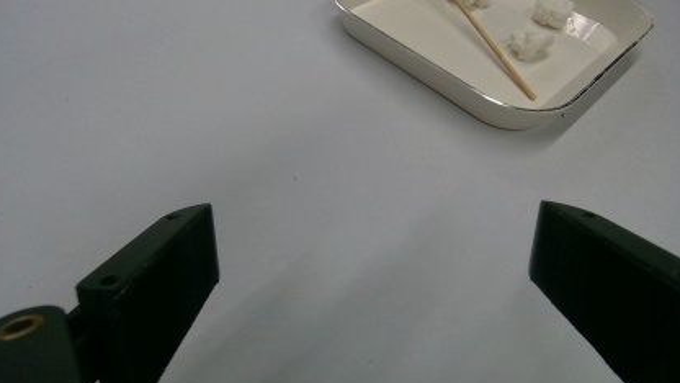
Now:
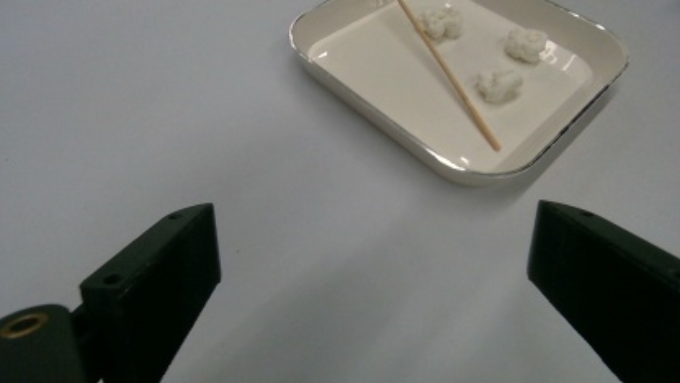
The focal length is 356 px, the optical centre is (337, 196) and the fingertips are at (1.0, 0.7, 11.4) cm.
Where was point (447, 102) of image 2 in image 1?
[483, 60]
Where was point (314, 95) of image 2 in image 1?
[355, 52]
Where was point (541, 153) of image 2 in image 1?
[579, 94]
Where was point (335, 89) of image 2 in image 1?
[378, 43]
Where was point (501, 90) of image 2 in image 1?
[533, 48]
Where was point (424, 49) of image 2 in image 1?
[458, 15]
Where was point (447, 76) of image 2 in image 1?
[483, 37]
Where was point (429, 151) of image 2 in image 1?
[473, 90]
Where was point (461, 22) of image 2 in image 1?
out of view
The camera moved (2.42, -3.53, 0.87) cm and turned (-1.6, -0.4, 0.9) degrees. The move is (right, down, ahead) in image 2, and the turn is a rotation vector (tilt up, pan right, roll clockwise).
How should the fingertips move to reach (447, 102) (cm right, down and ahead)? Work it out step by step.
Match in image 1: (483, 60)
Lens distortion: small
Corrected for the turn = (483, 60) rotated by (1.6, 0.4, -0.9) degrees = (485, 46)
Shift in y = 46 - 102 = -56 px
Pixels from centre = 46 - 196 = -150 px
Depth = (focal length * move down - pixels from centre * move ahead) / shift = (356 * (-3.53) - (-150) * 0.87) / (-56) = (-1256.68 - (-130.5)) / (-56) = -1126.18 / (-56) = 20.1 cm
Right of the camera = (x - centre x) * depth / focal length = (447 - 337) * 20.1 / 356 = 6.2 cm
Down from the camera = (y - centre y) * depth / focal length = (102 - 196) * 20.1 / 356 = -5.3 cm
From the fingertips = (right, down, depth) - fingertips = (6.2, -5.3, 20.1) - (1.0, 0.7, 11.4) = (5.2, -6.0, 8.7) cm
Between the fingers? no
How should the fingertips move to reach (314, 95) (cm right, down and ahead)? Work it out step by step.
Match in image 1: (355, 52)
Lens distortion: small
Corrected for the turn = (355, 52) rotated by (1.6, 0.4, -0.9) degrees = (355, 40)
Shift in y = 40 - 95 = -55 px
Pixels from centre = 40 - 196 = -156 px
Depth = (focal length * move down - pixels from centre * move ahead) / shift = (356 * (-3.53) - (-156) * 0.87) / (-55) = (-1256.68 - (-135.72)) / (-55) = -1120.96 / (-55) = 20.4 cm
Right of the camera = (x - centre x) * depth / focal length = (314 - 337) * 20.4 / 356 = -1.3 cm
Down from the camera = (y - centre y) * depth / focal length = (95 - 196) * 20.4 / 356 = -5.8 cm
From the fingertips = (right, down, depth) - fingertips = (-1.3, -5.8, 20.4) - (1.0, 0.7, 11.4) = (-2.3, -6.5, 9.0) cm
Between the fingers? no
